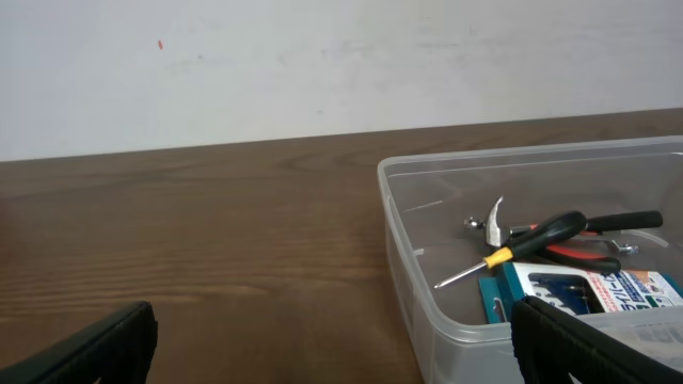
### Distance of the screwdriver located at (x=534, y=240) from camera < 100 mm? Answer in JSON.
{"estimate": false}

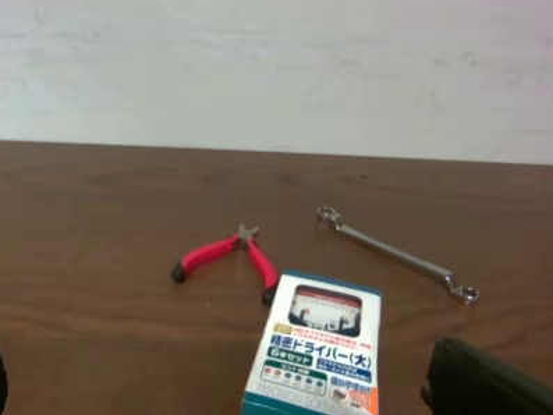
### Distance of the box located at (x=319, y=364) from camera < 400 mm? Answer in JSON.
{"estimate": true}

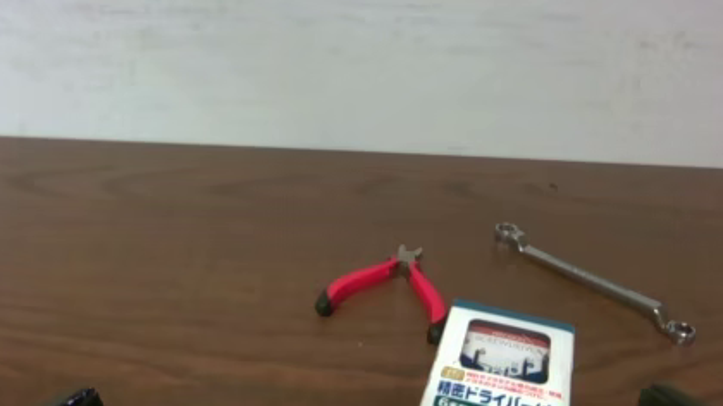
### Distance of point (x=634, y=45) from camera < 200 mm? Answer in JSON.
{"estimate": false}

